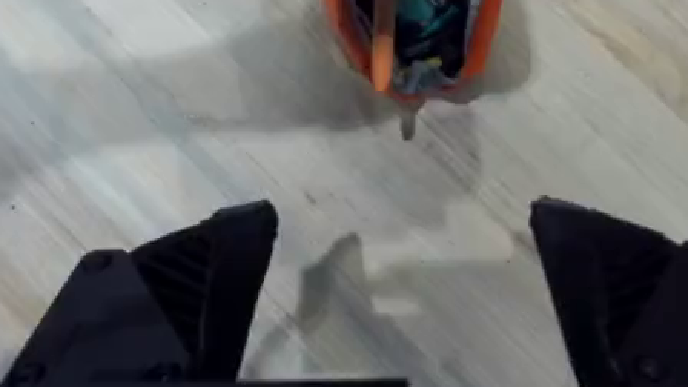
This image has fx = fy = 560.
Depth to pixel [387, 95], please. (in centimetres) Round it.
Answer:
37 centimetres
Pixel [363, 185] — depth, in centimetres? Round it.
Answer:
37 centimetres
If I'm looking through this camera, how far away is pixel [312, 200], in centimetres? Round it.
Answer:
37 centimetres
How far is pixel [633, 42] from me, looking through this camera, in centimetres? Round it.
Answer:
36 centimetres
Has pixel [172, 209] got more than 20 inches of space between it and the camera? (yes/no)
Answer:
no
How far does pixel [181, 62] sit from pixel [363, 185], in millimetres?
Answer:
149 millimetres
